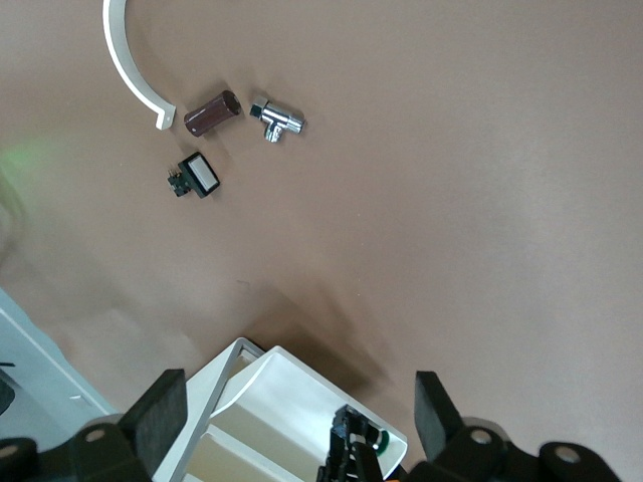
Q: Should the TCP slide left or right to align with the white curved clip?
A: Hmm, left.
Q: in gripper frame, up/down to the white curved clip?
A: Should be 0.248 metres up.
Q: Robot self-check: advance 0.2 metres in gripper direction; still short of the white curved clip? Yes or no?
A: yes
